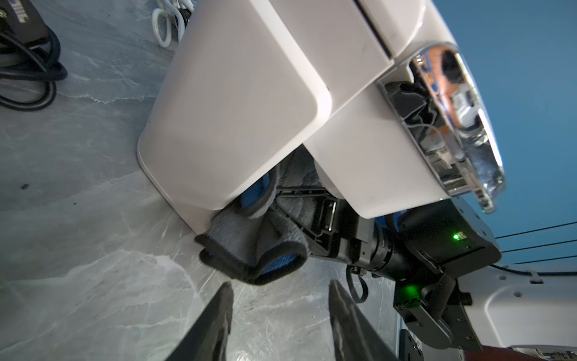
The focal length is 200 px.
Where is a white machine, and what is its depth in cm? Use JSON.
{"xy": [347, 78], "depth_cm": 9.8}
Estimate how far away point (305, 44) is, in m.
0.098
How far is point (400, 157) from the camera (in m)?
0.117
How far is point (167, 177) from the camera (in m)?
0.195
